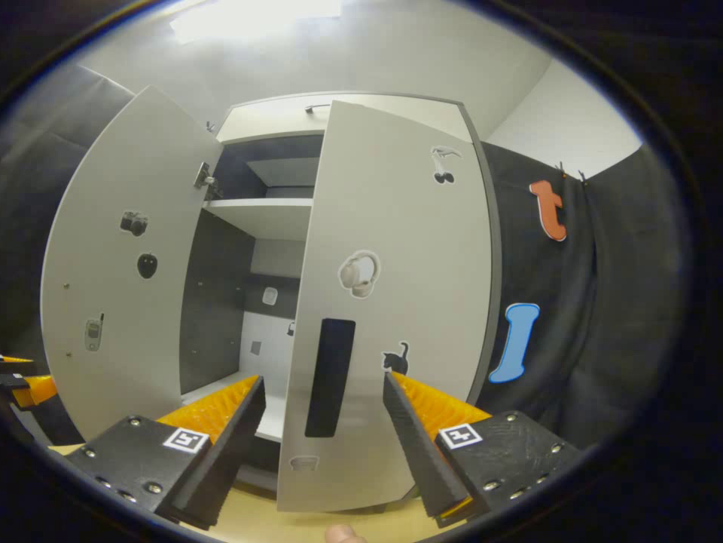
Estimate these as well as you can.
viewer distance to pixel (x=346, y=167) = 24.3 cm
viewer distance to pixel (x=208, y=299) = 43.6 cm
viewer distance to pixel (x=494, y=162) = 71.1 cm
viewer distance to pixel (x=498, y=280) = 30.2 cm
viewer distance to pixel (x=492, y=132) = 141.8 cm
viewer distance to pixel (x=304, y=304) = 21.7 cm
